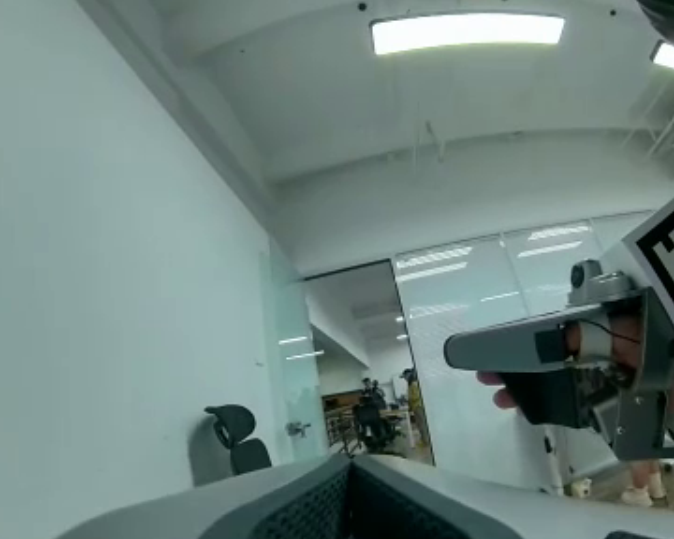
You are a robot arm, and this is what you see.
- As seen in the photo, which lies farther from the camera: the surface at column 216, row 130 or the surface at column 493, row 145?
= surface at column 493, row 145
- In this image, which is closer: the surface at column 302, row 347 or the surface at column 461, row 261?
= surface at column 302, row 347
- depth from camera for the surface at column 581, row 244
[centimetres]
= 259
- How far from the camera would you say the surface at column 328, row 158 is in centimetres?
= 325
